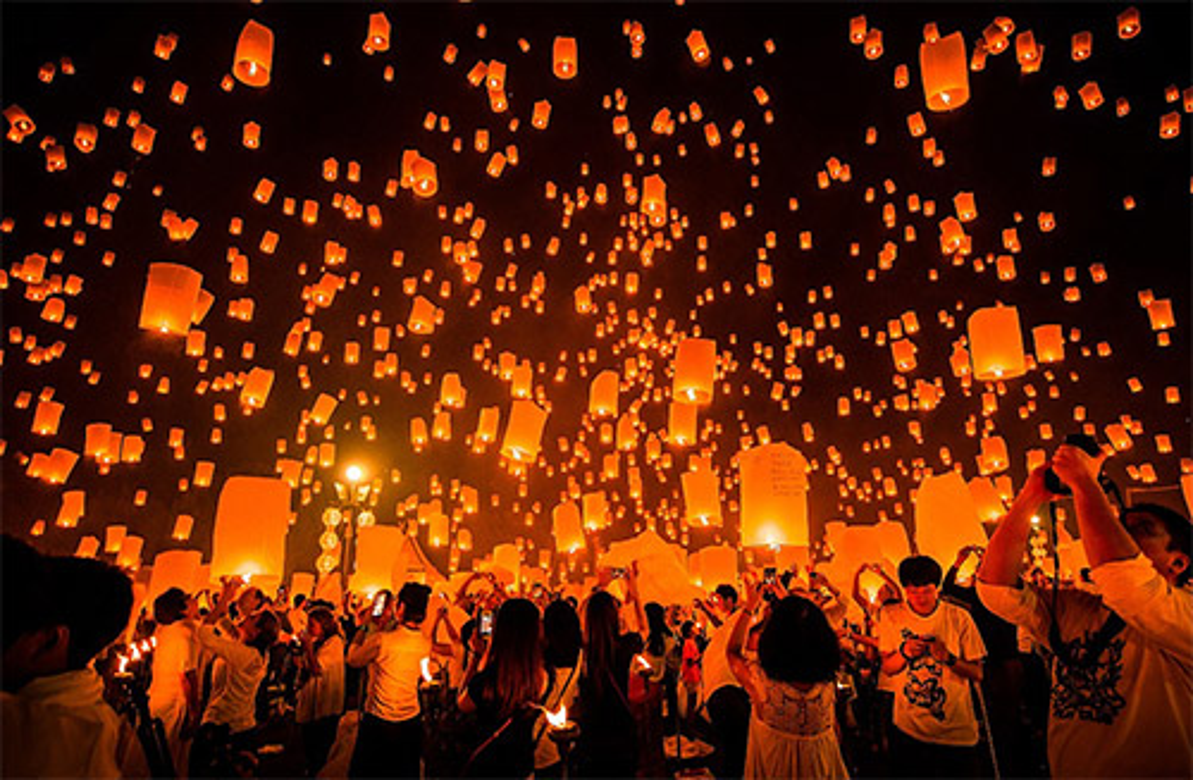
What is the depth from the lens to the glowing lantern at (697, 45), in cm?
716.6
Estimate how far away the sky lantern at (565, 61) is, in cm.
641.4
